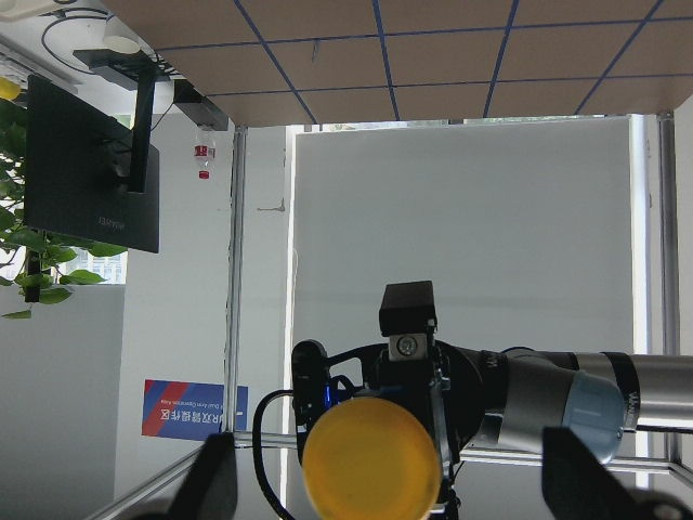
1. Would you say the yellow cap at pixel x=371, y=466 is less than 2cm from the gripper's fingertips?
No.
